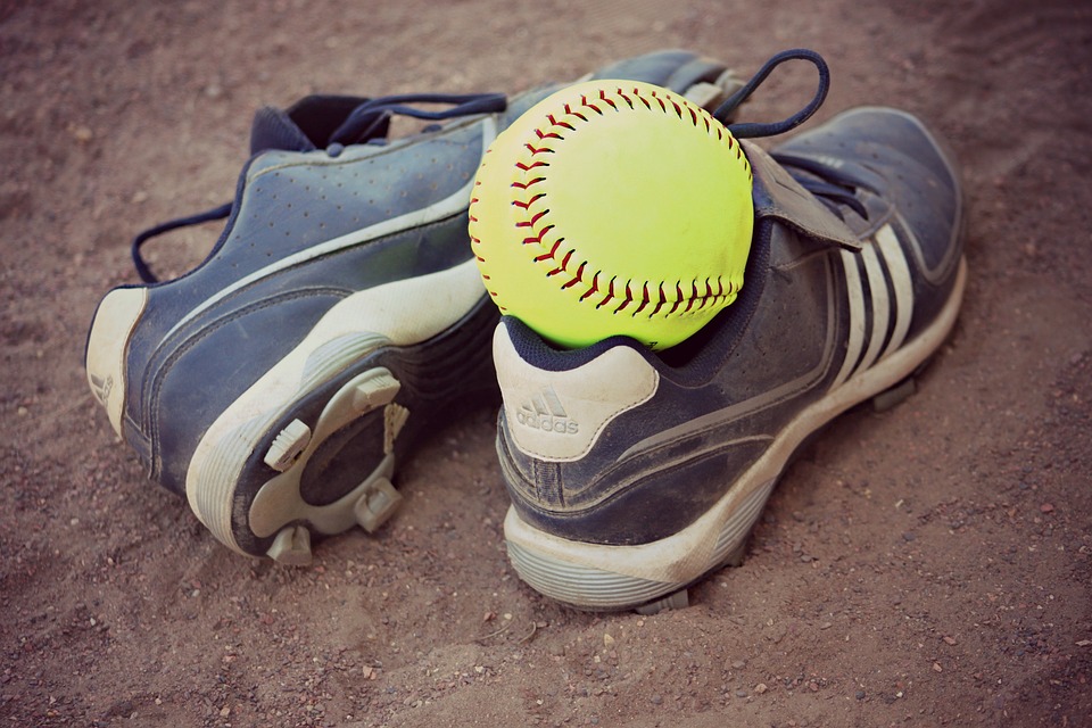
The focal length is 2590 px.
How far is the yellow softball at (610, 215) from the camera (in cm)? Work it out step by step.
Endpoints: (469, 215), (753, 215)
Real span ≈ 9.5 cm
Apparent span = 753 - 469 = 284 px
Distance from the camera = focal length · real span / apparent span = 2590 · 9.5 / 284 = 86.6 cm
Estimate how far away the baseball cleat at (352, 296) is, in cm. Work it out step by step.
Endpoints: (562, 86), (195, 518)
Real span ≈ 20.7 cm
Apparent span = √((562 - 195)² + (518 - 86)²) = 567 px
Distance from the camera = focal length · real span / apparent span = 2590 · 20.7 / 567 = 94.6 cm
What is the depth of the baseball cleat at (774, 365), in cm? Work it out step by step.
Endpoints: (503, 523), (961, 186)
Real span ≈ 20.1 cm
Apparent span = √((961 - 503)² + (523 - 186)²) = 569 px
Distance from the camera = focal length · real span / apparent span = 2590 · 20.1 / 569 = 91.5 cm
